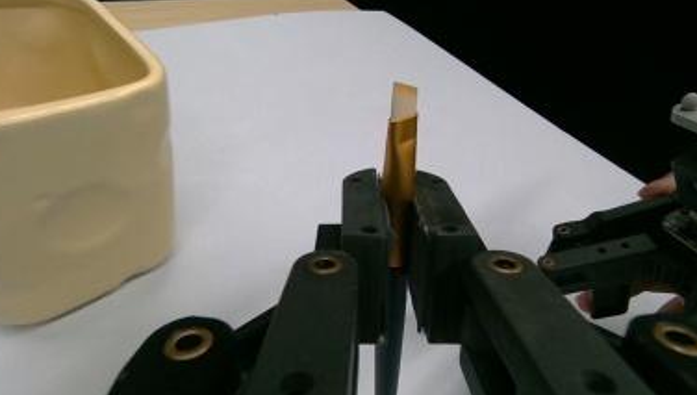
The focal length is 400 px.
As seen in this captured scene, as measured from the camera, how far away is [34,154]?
0.13 m

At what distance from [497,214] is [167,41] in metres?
0.33

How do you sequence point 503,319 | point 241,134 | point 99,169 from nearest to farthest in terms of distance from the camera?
point 503,319, point 99,169, point 241,134

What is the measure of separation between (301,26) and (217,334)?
458 mm

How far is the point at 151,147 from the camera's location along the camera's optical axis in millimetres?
157

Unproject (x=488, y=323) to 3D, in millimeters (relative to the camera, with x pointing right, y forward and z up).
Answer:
(23, 66, -21)

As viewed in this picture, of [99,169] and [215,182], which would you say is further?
[215,182]

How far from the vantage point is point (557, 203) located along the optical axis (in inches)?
14.29

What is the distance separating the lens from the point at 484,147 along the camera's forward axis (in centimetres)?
39.4

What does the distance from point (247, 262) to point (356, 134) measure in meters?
0.16

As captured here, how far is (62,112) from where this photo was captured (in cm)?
12.4

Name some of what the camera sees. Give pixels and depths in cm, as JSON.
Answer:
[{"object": "paintbrush", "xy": [399, 160], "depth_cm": 9.6}]

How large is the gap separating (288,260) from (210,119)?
5.41 inches

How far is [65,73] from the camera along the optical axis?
0.628 feet

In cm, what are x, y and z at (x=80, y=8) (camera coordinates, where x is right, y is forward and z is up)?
(-11.1, 17.2, 7.9)

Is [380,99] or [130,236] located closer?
[130,236]

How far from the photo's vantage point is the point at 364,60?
45.2 cm

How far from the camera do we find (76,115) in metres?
0.13
